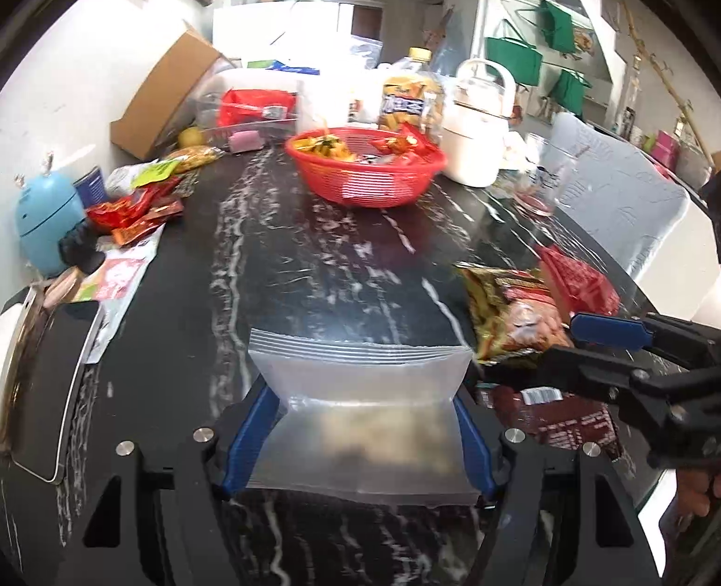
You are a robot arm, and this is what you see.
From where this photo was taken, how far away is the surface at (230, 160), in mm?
Roughly 392 mm from the viewpoint.
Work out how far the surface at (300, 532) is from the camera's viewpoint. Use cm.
Its depth is about 9.0 cm.
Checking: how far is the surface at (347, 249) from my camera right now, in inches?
Somewhere near 9.3 in.
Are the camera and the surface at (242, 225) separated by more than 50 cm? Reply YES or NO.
NO
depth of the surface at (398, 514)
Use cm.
The surface at (398, 514) sits about 10.0 cm away.
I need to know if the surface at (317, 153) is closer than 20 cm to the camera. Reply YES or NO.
NO
